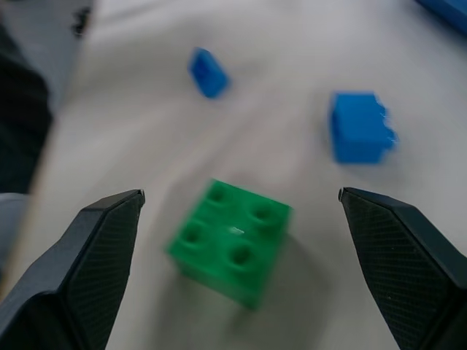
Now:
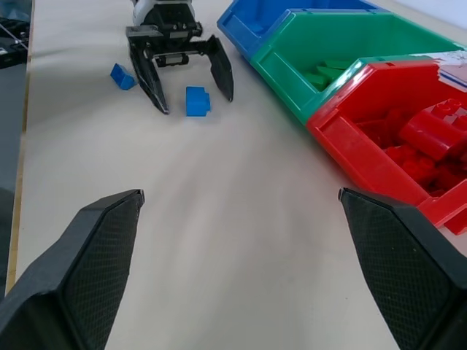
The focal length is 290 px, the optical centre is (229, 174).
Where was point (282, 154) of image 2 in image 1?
out of view
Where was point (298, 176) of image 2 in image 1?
out of view
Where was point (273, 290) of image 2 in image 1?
out of view
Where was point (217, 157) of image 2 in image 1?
hidden
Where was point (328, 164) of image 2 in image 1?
out of view
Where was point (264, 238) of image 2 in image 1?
out of view
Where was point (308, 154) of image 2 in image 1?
out of view
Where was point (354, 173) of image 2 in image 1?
out of view
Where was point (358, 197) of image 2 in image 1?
on the gripper
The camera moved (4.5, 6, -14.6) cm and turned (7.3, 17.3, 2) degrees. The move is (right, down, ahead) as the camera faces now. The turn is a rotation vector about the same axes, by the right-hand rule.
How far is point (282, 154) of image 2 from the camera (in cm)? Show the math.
In image 1: out of view, so can't triangulate
Depth ≈ 25.1 cm
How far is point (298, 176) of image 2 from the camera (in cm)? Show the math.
In image 1: out of view, so can't triangulate
Depth ≈ 23.3 cm
